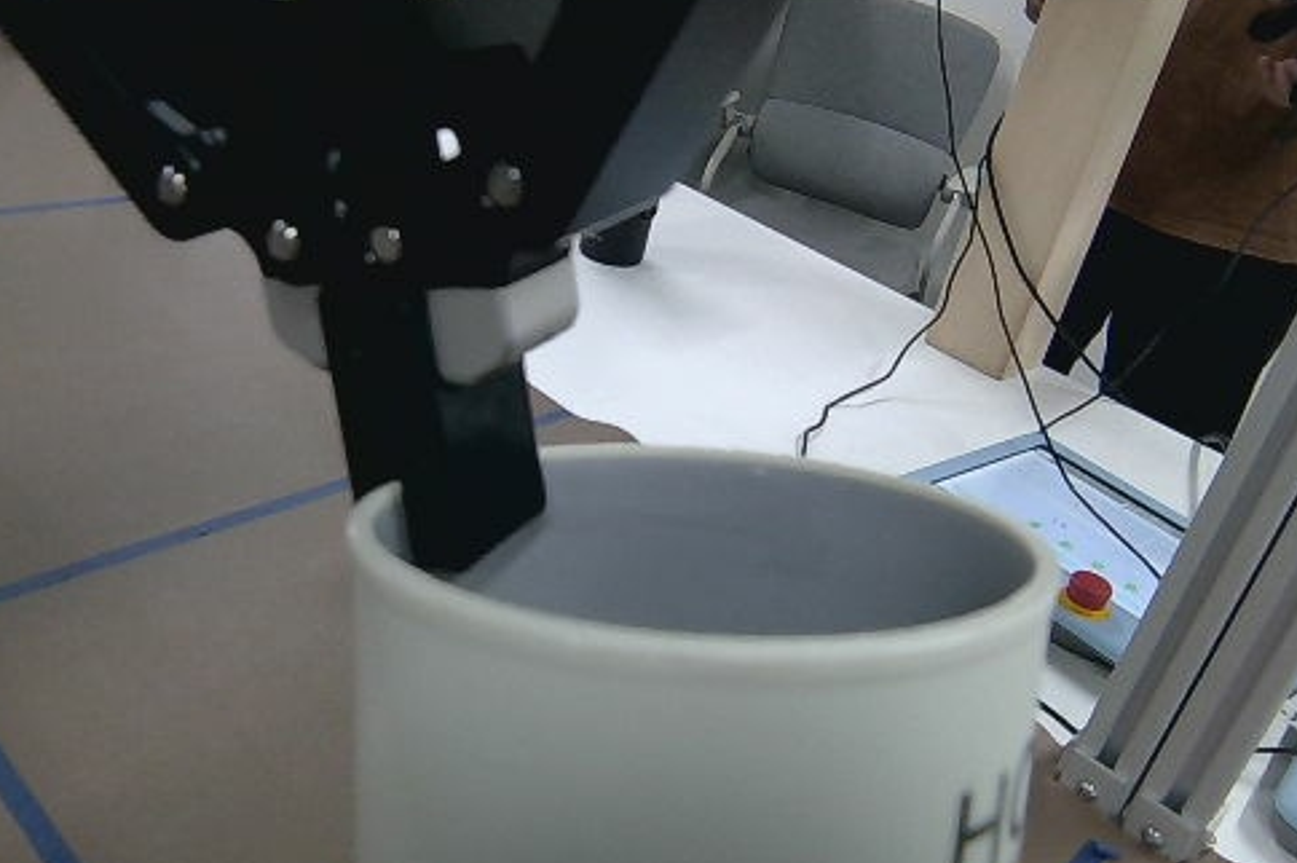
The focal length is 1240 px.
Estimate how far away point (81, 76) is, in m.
0.18
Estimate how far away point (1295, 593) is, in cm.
49.2
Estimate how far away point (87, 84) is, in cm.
18.5
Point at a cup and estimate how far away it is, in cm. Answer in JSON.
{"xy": [692, 751], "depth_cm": 13.5}
